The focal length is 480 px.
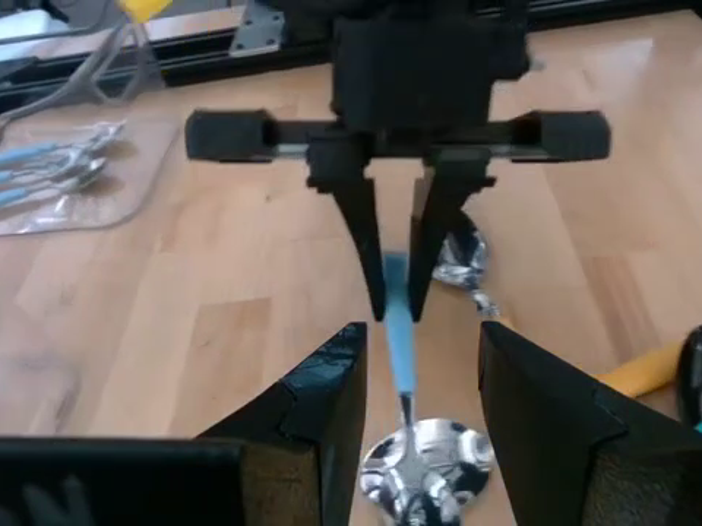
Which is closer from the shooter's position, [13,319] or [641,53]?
[13,319]

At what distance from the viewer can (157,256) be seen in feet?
1.116

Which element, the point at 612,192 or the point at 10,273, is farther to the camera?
the point at 10,273

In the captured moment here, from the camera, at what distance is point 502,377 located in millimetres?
88

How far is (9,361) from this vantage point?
301 millimetres

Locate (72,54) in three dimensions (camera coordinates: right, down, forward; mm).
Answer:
(-312, -234, 545)

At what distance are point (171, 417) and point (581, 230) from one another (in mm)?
261

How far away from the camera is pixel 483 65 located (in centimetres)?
14.5

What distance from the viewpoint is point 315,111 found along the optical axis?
42.3 centimetres

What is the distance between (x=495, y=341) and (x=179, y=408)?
0.215m

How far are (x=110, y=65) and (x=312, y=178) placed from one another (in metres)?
0.224

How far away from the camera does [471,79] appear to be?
148 mm

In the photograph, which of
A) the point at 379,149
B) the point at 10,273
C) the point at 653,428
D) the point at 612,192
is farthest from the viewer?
the point at 10,273

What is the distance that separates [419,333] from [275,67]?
0.340 metres

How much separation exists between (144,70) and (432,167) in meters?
0.298

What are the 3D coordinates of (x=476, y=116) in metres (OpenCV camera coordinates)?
(0.042, -0.049, 0.155)

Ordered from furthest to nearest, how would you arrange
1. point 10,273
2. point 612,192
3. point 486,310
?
point 10,273 > point 612,192 > point 486,310

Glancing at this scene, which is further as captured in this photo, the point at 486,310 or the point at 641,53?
the point at 641,53

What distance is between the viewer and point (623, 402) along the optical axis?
65mm

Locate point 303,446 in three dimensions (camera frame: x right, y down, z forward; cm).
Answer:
(-0.6, 2.2, 5.6)

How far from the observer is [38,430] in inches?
10.46

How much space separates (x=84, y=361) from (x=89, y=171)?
7.51 inches

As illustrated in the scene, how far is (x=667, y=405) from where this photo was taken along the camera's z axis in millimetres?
212
